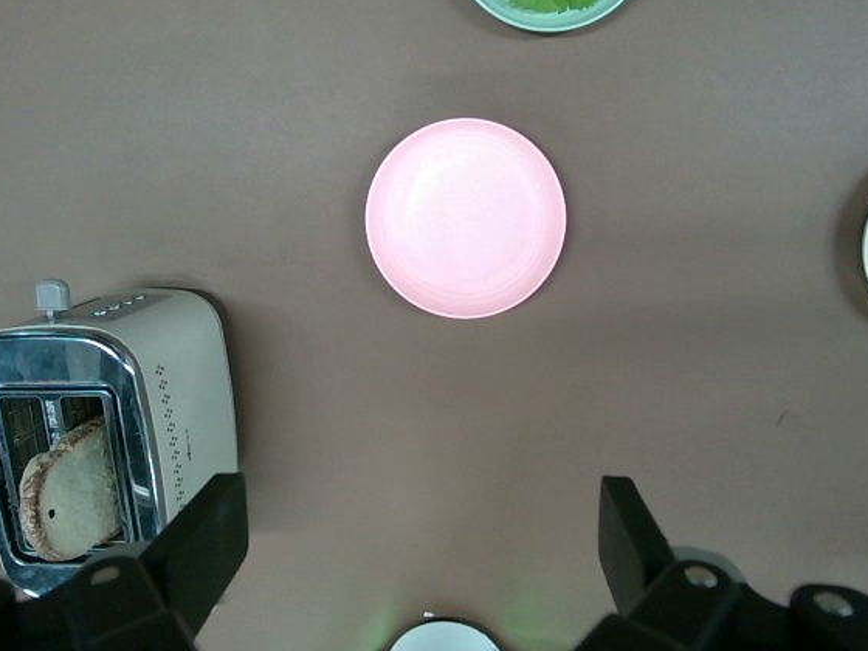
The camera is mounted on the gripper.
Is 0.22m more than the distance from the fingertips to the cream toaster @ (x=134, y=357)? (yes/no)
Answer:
No
